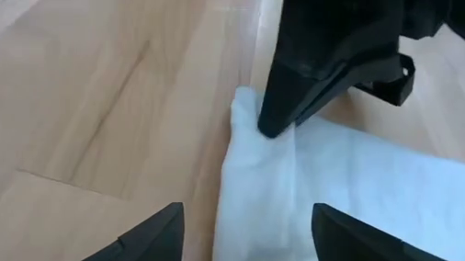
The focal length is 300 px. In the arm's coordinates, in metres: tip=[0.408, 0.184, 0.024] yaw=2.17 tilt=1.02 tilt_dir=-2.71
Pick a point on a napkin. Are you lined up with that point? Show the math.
Napkin: at (276, 244)
Spot straight below the gripper: (228, 241)
Offset right in the picture: about 0.024 m
Offset up in the picture: about 0.001 m
Picture right, in the arm's axes = (cos(yaw), sin(yaw)) = (cos(2.17), sin(2.17)) = (-0.564, 0.826)
Picture up, in the arm's axes = (-sin(yaw), cos(yaw)) = (-0.826, -0.564)
Move = offset right * picture right + offset up * picture up = 0.024 * (-0.564, 0.826) + 0.001 * (-0.826, -0.564) = (-0.014, 0.019) m
New position = tip + move = (0.408, 0.184) + (-0.014, 0.019) = (0.394, 0.203) m
Distance to move = sqrt((-0.014)^2 + 0.019^2) = 0.024 m
Lined up (within 0.02 m)? 0.024 >= 0.02, so no
